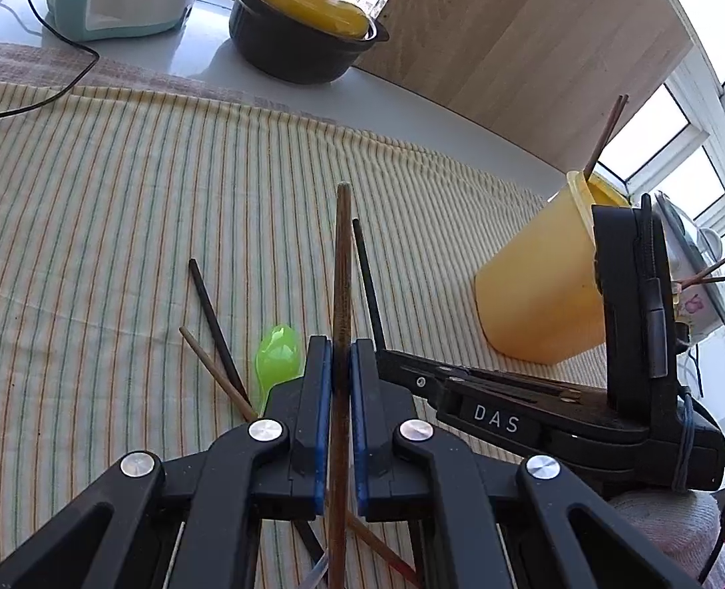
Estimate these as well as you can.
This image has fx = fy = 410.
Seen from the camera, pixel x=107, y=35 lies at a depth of 26.8cm.
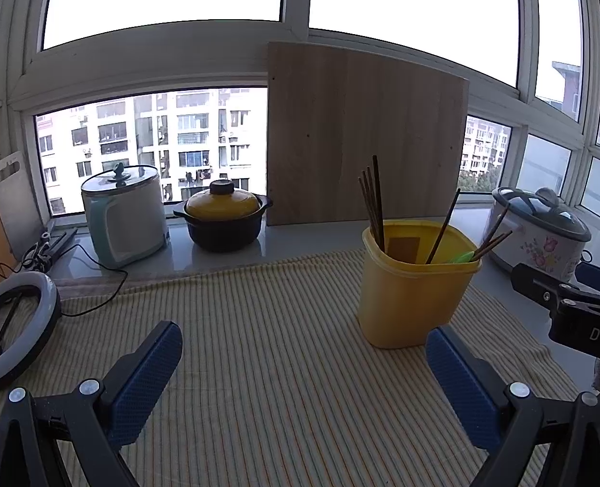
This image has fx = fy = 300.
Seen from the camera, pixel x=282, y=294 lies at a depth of 45.8cm.
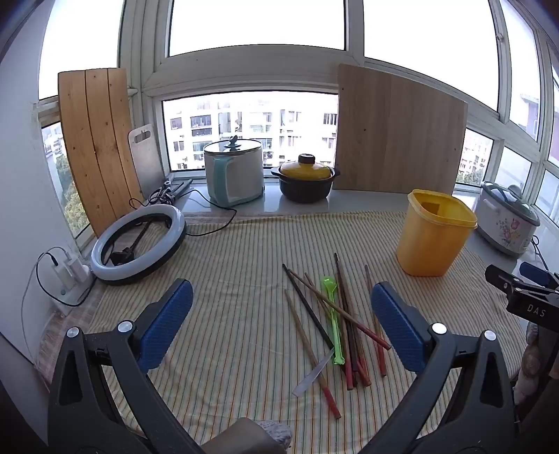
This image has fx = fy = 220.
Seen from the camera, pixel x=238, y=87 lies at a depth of 57.4cm.
